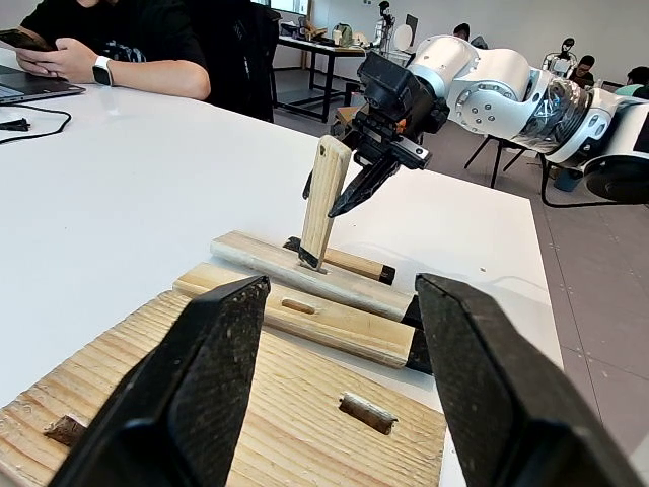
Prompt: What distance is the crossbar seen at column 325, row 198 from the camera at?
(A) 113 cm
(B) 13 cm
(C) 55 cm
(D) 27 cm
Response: D

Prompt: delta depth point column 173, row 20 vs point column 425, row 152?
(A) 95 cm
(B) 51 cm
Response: B

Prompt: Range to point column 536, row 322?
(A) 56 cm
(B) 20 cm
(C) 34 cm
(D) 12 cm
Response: C

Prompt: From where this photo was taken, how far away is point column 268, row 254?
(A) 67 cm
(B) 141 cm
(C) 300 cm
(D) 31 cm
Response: D

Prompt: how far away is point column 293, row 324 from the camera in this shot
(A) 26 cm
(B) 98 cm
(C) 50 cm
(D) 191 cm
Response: A

